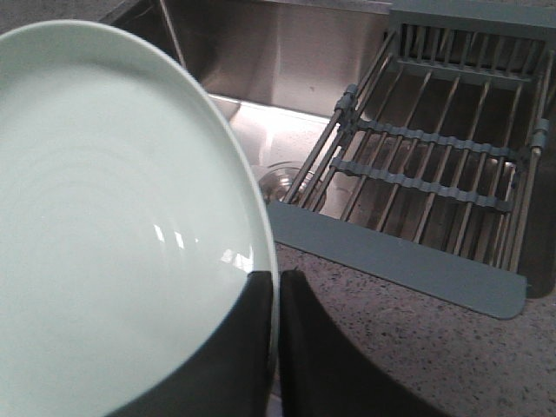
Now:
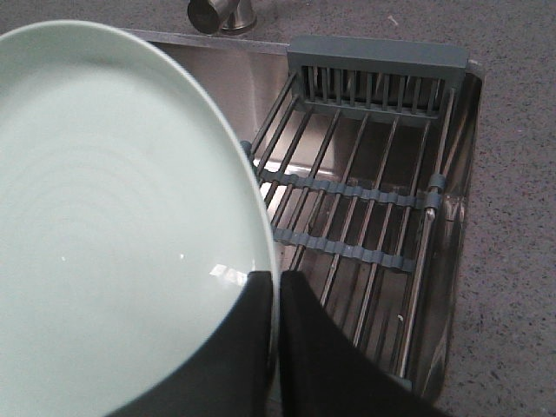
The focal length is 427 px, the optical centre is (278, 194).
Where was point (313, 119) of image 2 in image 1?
[403, 78]
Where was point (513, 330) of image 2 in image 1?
out of view
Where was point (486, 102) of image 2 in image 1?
out of view
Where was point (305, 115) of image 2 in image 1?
[397, 74]
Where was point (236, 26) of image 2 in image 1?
out of view
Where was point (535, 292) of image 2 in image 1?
out of view
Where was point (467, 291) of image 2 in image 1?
out of view
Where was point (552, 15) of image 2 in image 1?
out of view
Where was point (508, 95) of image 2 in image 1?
out of view
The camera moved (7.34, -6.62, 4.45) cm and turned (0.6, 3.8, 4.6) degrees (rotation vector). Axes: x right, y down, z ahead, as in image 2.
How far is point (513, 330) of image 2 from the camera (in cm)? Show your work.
Match in image 1: out of view, so can't triangulate
Depth by eye ≈ 25.5 cm
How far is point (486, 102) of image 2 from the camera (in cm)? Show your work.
Match in image 1: out of view, so can't triangulate
Depth by eye ≈ 40.2 cm
